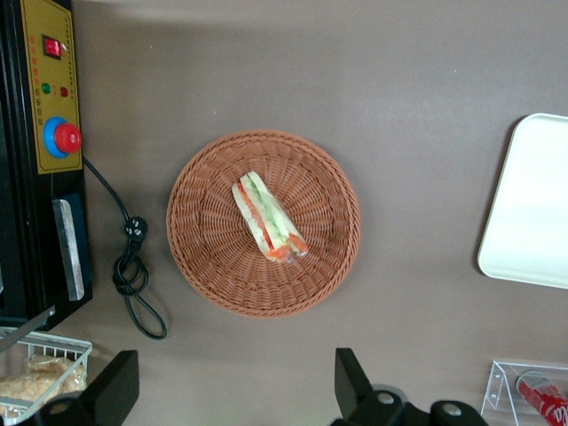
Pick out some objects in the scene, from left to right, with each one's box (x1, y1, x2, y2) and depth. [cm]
white plastic basket: [0, 327, 92, 425]; 62.3 cm
wrapped bread: [0, 356, 87, 417]; 60.0 cm
brown wicker basket: [167, 130, 360, 318]; 57.2 cm
wrapped sandwich: [232, 171, 308, 263]; 48.6 cm
white tray: [478, 114, 568, 288]; 56.5 cm
clear acrylic container: [481, 361, 568, 426]; 62.1 cm
red soda can: [517, 371, 568, 426]; 59.5 cm

